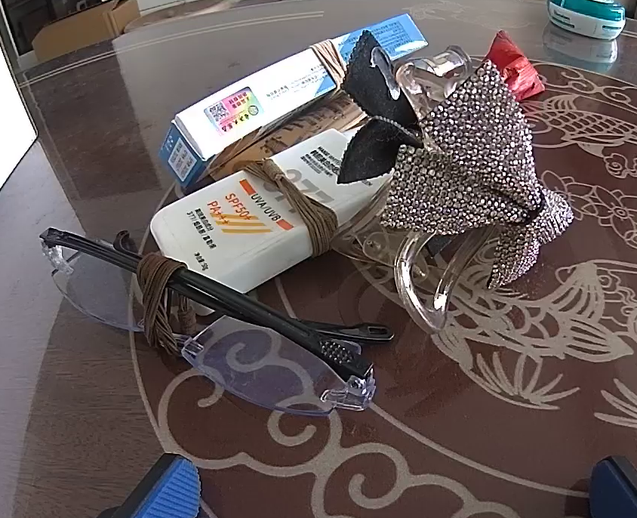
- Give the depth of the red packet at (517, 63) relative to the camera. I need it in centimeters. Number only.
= 20.7
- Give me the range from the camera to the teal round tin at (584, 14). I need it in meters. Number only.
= 0.311
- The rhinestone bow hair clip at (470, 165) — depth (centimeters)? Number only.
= 10.0
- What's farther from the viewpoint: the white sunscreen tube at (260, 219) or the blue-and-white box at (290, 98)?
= blue-and-white box
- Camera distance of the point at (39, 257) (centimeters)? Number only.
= 19.0
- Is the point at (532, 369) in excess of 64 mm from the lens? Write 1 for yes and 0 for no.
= 1
